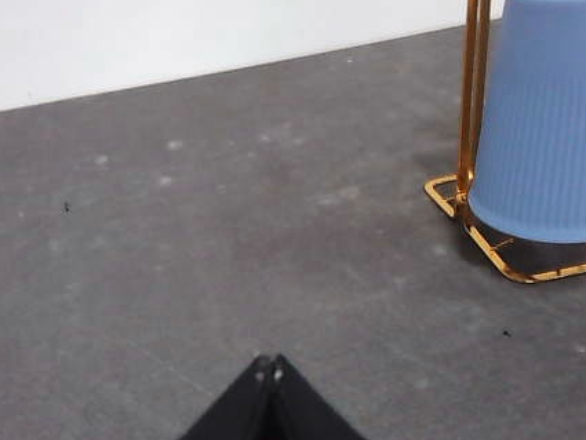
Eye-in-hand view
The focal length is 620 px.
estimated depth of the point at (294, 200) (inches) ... 17.4
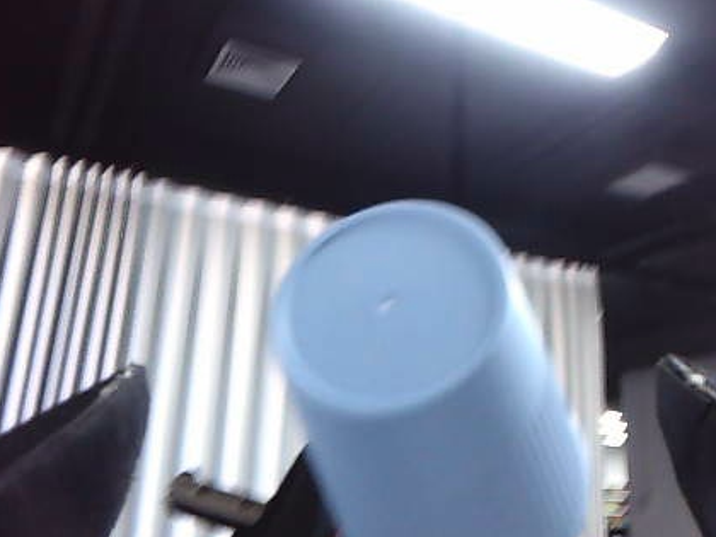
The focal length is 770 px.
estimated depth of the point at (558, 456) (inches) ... 6.7
